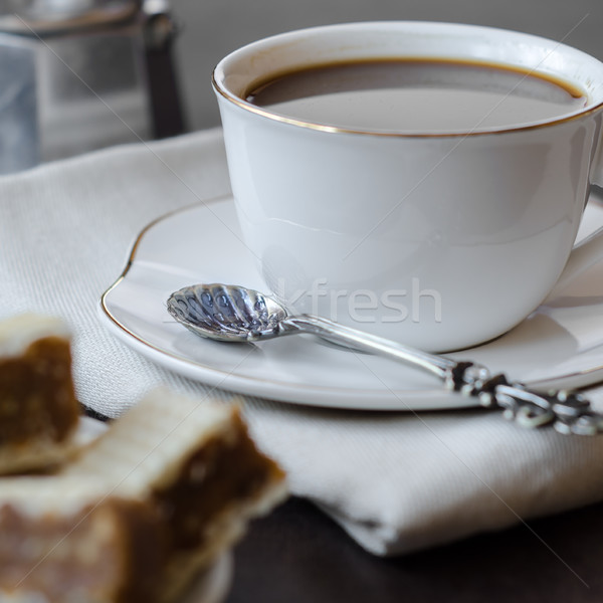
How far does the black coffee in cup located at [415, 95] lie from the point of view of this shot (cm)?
about 29.7 centimetres
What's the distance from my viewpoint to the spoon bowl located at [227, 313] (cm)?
about 28.5 centimetres
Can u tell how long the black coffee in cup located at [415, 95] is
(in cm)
about 7.6 centimetres
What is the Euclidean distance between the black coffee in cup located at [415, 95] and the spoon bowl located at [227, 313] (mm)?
about 65 millimetres
